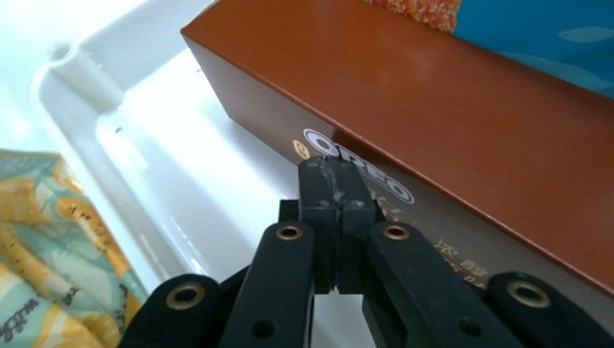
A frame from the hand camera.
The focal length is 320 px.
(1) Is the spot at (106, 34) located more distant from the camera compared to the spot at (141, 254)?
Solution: Yep
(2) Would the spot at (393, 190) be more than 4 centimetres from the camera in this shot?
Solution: Yep
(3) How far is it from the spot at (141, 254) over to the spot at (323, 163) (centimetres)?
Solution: Approximately 6.4 centimetres
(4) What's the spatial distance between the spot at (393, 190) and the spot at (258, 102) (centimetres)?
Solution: Approximately 5.2 centimetres
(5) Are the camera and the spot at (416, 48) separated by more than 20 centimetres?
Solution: Nope
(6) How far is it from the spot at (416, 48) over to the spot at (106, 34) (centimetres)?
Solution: Approximately 15.3 centimetres
